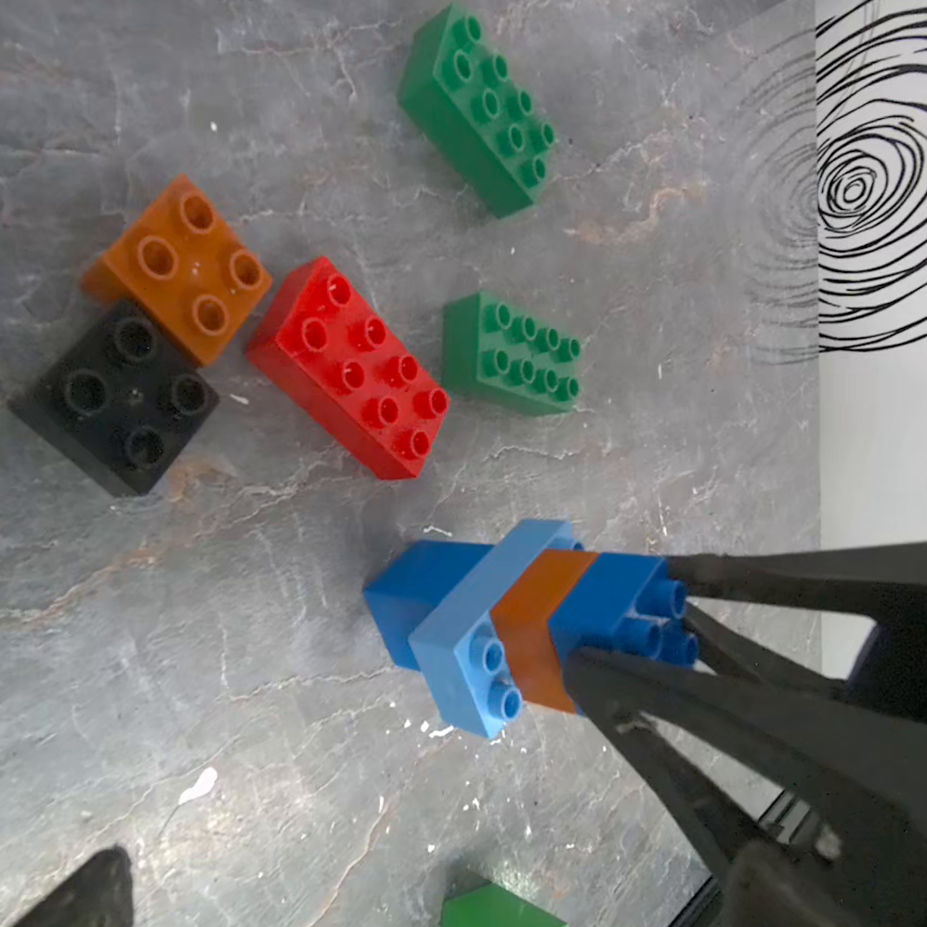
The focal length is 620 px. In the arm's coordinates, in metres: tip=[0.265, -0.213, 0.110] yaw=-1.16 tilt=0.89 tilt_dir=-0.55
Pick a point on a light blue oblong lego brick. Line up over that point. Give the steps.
Light blue oblong lego brick: pixel (453, 640)
Going straight down, the gripper lands at: (152, 719)
Offset right in the image: about 0.060 m
Offset up in the image: about 0.018 m
Image right, in the arm's axes = (cos(yaw), sin(yaw)) = (cos(-1.16), sin(-1.16)) = (0.399, -0.917)
Image up, in the arm's axes = (-sin(yaw), cos(yaw)) = (0.917, 0.399)
Move = offset right * image right + offset up * image up = 0.060 * (0.399, -0.917) + 0.018 * (0.917, 0.399) = (0.040, -0.048) m
Goal = tip + move = (0.265, -0.213) + (0.040, -0.048) = (0.305, -0.261) m
Distance to move = sqrt(0.040^2 + (-0.048)^2) = 0.062 m
Already lined up (within 0.02 m)? 0.062 >= 0.02, so no
